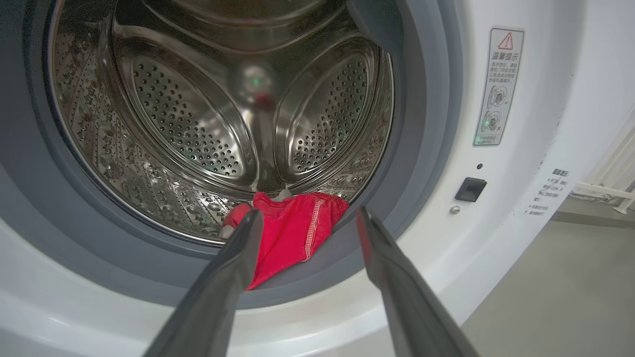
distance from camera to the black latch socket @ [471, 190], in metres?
~0.20 metres
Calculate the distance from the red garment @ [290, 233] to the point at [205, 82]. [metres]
~0.35 metres
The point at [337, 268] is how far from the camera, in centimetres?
~22 centimetres
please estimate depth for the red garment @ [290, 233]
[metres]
~0.24 metres
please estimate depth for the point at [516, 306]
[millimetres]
~681 millimetres
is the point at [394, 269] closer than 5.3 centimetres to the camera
nope
